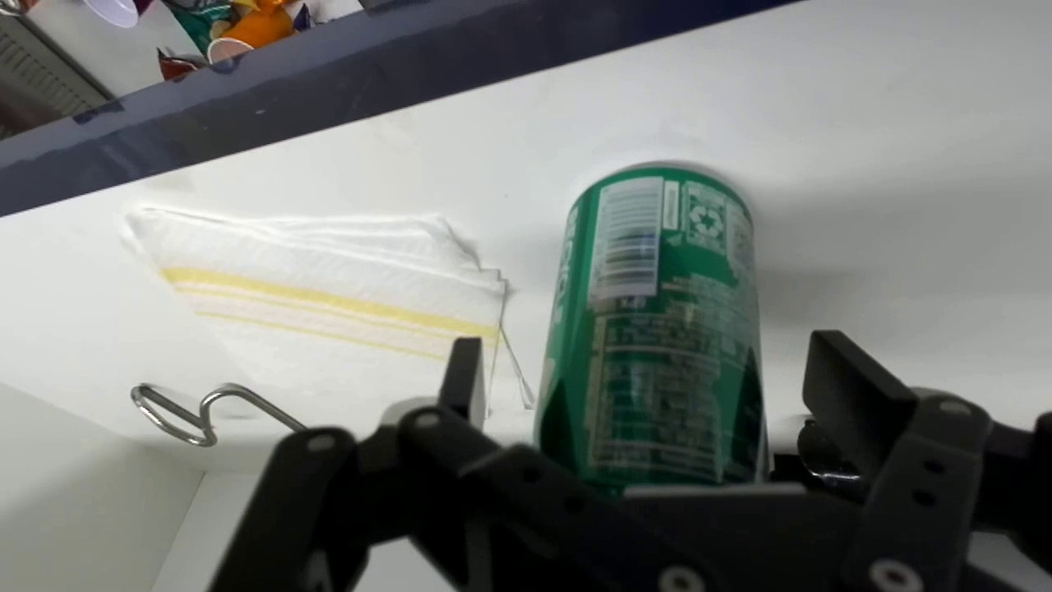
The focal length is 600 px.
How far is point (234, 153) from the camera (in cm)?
19.2
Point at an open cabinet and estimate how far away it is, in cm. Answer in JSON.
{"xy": [888, 165], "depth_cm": 15.4}
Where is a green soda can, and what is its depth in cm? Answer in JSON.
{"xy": [657, 312], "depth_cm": 14.3}
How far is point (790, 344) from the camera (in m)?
0.23
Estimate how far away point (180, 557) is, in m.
0.53
